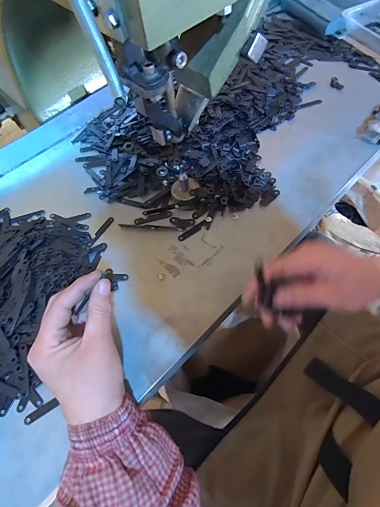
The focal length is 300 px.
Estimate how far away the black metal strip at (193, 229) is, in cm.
39.9
